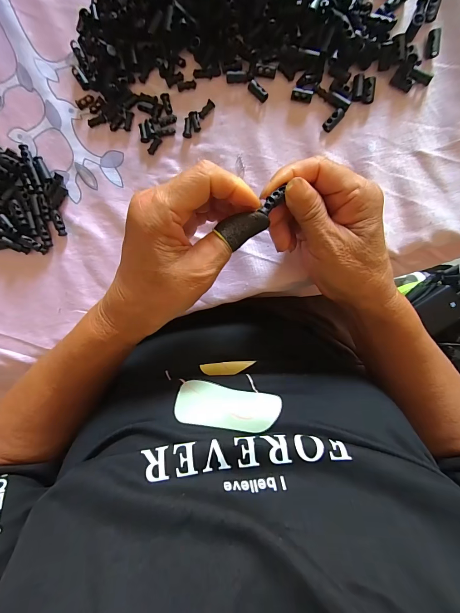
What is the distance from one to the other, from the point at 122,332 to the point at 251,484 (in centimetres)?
12.9

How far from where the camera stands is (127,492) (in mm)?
176

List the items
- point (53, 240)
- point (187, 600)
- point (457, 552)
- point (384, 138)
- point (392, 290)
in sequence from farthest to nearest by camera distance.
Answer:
point (53, 240)
point (384, 138)
point (392, 290)
point (457, 552)
point (187, 600)

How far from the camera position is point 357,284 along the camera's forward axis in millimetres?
223

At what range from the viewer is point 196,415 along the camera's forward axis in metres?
0.217

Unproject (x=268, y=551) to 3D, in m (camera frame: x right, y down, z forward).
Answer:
(0.019, 0.117, 0.143)

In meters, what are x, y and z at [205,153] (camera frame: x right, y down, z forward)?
(-0.023, -0.143, 0.280)

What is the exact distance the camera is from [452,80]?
24.8cm

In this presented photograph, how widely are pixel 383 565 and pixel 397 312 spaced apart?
16.2cm

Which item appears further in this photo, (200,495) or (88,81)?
(88,81)

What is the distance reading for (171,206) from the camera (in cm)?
17.6

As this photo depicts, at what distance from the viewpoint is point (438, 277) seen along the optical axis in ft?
1.896

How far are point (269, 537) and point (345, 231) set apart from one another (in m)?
0.190

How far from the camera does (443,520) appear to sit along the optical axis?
0.171m

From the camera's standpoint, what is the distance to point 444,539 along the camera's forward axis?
0.534 ft

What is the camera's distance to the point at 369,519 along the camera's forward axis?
168 millimetres

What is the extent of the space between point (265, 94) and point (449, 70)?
0.152 metres

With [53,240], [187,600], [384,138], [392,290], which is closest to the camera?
[187,600]

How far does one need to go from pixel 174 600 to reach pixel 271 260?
23.9 centimetres

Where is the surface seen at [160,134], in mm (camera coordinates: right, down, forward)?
(-65, -162, 281)

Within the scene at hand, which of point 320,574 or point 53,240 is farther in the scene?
point 53,240

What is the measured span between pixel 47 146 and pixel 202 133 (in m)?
0.155

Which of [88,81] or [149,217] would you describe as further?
[88,81]
